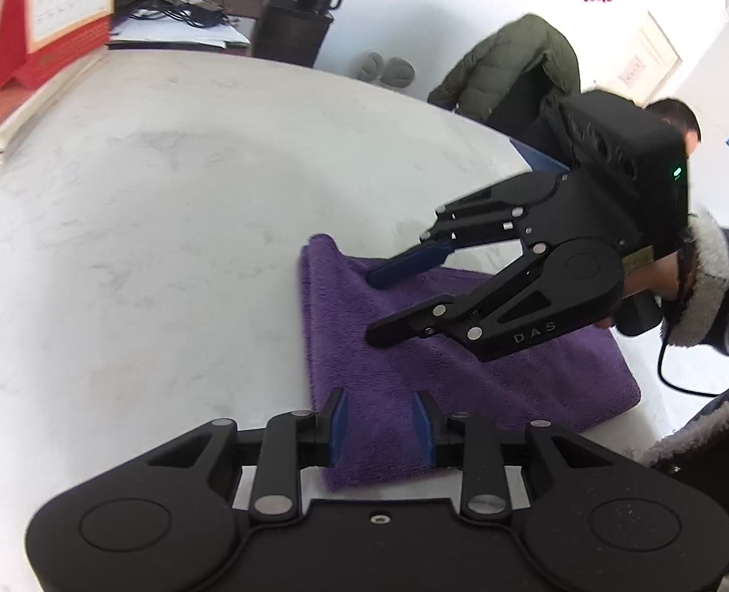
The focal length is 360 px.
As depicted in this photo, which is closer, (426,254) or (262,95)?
(426,254)

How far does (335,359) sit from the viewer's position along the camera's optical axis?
191 millimetres

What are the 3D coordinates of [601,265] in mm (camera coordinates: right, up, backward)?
(112, 16, -145)

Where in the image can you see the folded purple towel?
(469, 369)

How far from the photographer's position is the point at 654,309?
18.3 centimetres

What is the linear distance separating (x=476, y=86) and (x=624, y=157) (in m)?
1.170

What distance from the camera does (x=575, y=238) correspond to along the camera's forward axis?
6.49 inches

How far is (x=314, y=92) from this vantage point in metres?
0.422

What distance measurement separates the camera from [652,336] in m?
0.423

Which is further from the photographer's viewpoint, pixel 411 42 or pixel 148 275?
pixel 411 42

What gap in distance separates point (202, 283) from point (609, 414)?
353mm

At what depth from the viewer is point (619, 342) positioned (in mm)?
361

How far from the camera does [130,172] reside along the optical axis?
0.755 ft

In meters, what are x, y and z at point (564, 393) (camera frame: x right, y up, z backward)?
(0.166, -0.080, -0.260)

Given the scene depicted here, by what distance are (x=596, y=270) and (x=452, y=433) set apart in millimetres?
107

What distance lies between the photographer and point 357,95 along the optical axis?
1.534ft

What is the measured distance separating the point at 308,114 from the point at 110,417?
36.5 centimetres

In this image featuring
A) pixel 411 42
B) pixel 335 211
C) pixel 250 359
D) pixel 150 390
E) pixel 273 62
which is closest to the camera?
pixel 150 390
